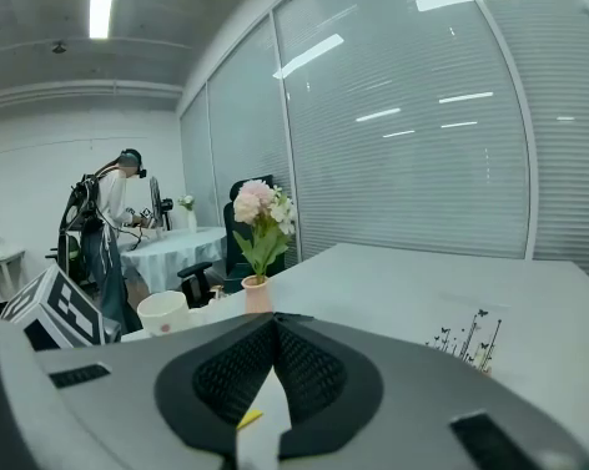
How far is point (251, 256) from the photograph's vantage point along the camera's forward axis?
316 millimetres

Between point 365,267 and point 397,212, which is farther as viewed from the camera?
point 397,212

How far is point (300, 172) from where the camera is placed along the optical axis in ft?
3.408

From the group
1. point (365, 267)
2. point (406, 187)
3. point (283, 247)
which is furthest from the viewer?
point (406, 187)

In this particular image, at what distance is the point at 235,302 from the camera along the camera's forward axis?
0.479m

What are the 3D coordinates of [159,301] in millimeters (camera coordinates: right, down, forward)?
(-283, 147, 332)

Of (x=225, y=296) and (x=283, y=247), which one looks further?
(x=225, y=296)

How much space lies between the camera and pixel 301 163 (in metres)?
1.018

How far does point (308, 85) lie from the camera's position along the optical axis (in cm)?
84.4

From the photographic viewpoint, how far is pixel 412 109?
590 mm

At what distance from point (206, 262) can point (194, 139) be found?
70.60 inches

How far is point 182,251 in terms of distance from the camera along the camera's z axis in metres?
1.072

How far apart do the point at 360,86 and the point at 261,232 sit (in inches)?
33.05

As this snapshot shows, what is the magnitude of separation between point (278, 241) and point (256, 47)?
1568 mm

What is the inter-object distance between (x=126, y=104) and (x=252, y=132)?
2560 mm

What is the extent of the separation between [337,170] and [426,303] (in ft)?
2.269

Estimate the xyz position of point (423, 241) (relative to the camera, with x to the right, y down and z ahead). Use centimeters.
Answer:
(52.3, 3.2, 69.7)

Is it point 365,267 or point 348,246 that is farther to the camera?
point 348,246

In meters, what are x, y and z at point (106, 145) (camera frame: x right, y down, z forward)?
(-2.652, -1.248, 1.728)

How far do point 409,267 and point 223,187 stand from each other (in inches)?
64.31

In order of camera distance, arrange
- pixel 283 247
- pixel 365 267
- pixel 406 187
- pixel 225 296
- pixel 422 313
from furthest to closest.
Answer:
pixel 225 296 > pixel 406 187 > pixel 365 267 > pixel 422 313 > pixel 283 247

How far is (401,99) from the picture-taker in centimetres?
60.2

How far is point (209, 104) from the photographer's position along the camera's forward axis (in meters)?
1.586
